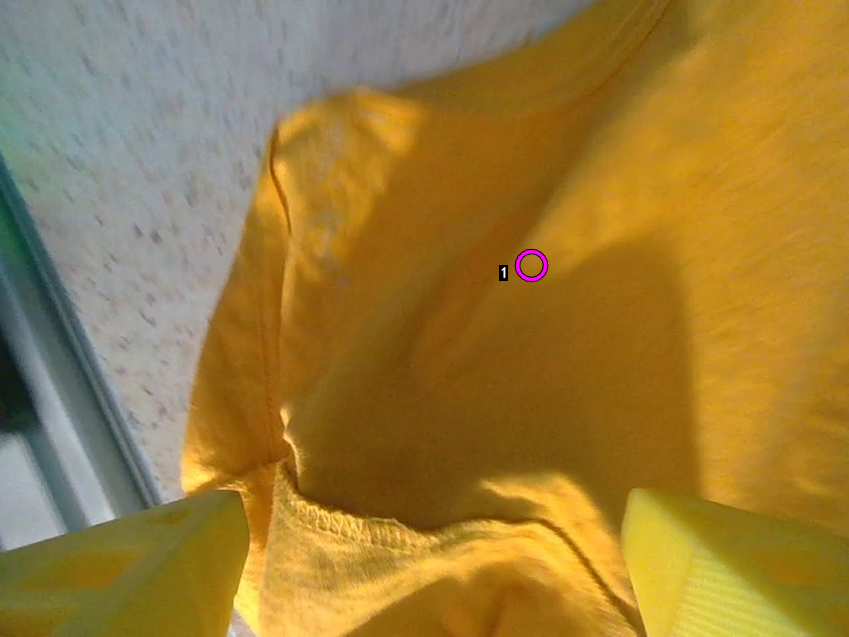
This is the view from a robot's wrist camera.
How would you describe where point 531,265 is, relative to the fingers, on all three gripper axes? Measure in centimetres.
right by 3.2, up by 1.5, forward by 9.0
